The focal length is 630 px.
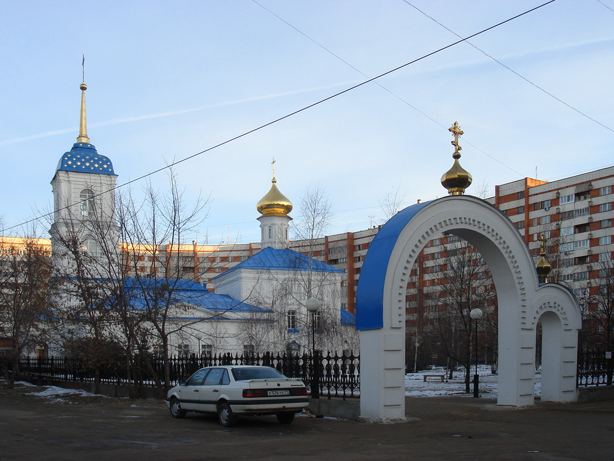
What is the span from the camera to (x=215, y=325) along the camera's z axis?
4097cm

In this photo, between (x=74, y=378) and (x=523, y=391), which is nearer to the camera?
(x=523, y=391)

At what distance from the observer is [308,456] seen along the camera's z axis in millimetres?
8477

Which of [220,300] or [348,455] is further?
[220,300]

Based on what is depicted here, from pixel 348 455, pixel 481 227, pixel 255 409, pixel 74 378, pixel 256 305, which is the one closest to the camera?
pixel 348 455

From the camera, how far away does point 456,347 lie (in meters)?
42.6

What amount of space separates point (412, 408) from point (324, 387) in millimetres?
2262

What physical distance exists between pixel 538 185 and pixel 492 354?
19.1 m

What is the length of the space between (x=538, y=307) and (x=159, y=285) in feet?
38.8

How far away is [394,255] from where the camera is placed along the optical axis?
41.7 feet

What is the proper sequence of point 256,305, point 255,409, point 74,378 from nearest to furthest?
point 255,409 → point 74,378 → point 256,305

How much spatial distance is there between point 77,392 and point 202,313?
18742 mm

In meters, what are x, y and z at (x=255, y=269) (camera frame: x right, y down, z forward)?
(-3.72, 2.85, 45.91)

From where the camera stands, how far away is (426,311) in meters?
57.2

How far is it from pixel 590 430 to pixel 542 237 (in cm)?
892

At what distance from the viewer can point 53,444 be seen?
30.7 feet

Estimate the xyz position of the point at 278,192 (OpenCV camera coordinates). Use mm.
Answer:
(-2333, -3171, 52375)

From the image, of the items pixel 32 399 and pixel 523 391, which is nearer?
pixel 523 391

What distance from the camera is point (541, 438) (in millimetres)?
10039

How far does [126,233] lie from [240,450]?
1071cm

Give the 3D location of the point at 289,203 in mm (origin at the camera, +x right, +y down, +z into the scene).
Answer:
(-1497, -2215, 52406)

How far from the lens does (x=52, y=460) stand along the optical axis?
8.04 metres

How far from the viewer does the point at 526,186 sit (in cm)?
6406
